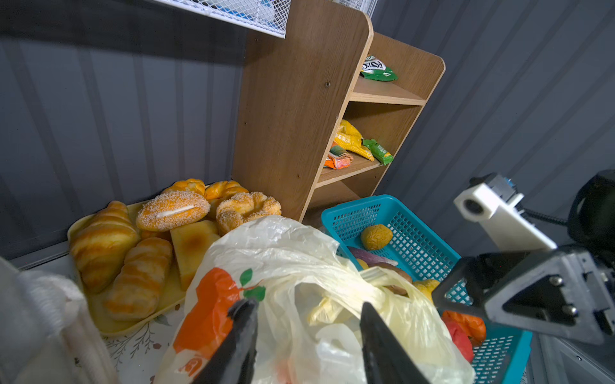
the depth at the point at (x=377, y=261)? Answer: Its depth is about 48.3 cm.
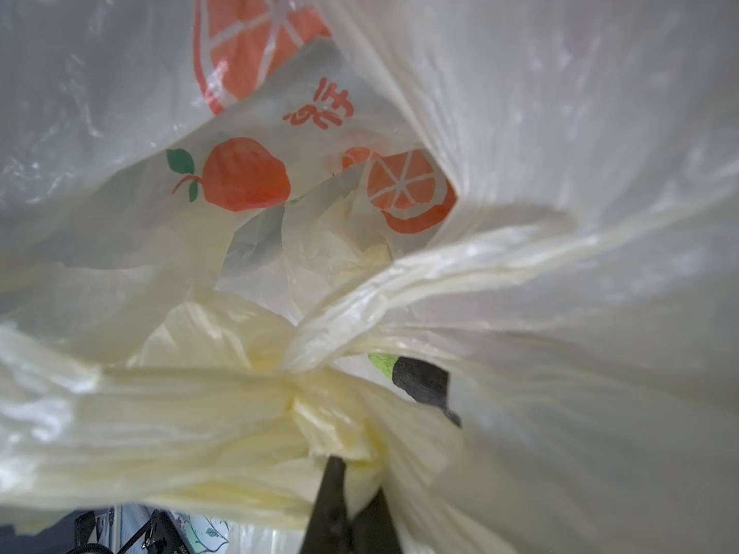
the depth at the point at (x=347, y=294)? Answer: Its depth is about 7.3 cm.
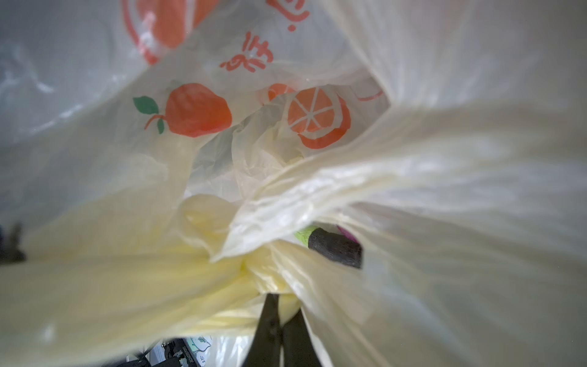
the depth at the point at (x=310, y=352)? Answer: Its depth is about 6.0 cm.
